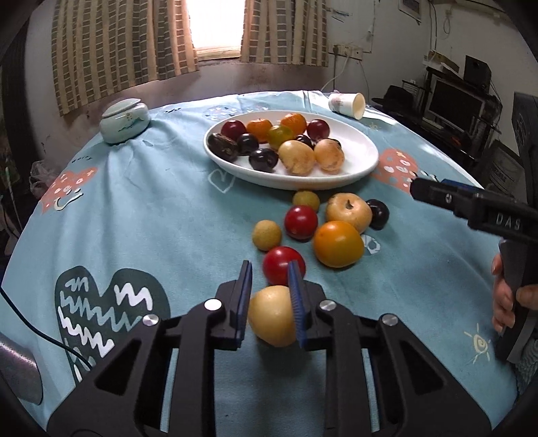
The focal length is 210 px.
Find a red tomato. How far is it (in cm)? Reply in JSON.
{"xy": [277, 260], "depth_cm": 14.4}
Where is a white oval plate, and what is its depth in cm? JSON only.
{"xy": [361, 152], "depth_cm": 29.0}
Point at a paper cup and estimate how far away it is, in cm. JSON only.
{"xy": [352, 105], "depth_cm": 42.5}
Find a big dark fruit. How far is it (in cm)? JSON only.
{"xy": [380, 210], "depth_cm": 19.1}
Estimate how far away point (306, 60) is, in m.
0.817
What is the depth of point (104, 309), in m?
0.121
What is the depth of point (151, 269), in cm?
15.7
